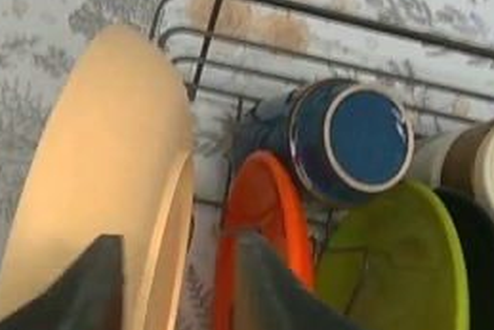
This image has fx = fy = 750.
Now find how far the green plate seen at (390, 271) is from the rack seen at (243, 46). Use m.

0.171

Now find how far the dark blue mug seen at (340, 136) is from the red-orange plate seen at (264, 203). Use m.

0.047

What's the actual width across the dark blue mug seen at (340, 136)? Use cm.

5.4

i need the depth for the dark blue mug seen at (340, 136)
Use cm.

33.8

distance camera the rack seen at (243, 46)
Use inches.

17.7

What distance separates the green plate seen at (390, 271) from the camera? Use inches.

13.4

